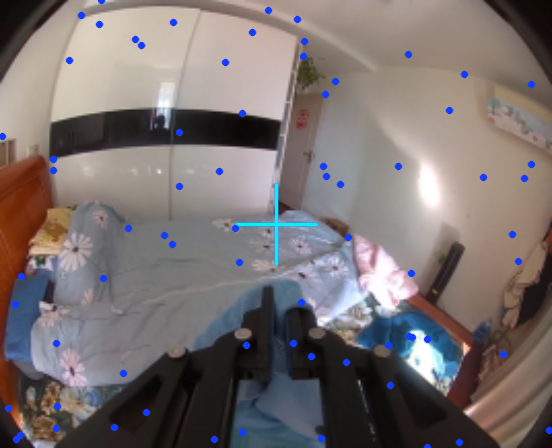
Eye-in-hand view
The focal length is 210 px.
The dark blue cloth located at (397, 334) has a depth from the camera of 69.9 centimeters.
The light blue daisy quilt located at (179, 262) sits 96.2 centimeters from the camera.
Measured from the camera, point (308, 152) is 299.8 centimeters away.
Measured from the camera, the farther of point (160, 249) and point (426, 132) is point (426, 132).
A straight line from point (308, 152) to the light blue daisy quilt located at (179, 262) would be 265.0 centimeters long.
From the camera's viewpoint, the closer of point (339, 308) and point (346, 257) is point (339, 308).
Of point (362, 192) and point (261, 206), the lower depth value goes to point (261, 206).
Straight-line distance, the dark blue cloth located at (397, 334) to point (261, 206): 165.5 centimeters.
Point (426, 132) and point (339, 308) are 196.8 centimeters apart.
